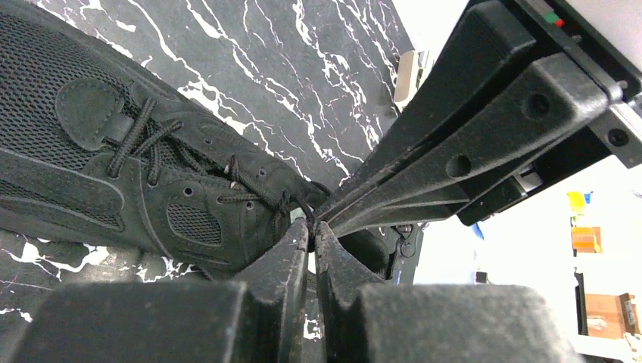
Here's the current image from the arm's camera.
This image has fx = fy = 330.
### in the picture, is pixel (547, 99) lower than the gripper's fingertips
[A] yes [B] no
B

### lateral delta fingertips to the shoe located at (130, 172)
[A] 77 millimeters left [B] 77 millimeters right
A

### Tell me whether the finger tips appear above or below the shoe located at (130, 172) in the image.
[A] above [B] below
B

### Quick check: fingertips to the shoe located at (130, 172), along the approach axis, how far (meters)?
0.011 meters

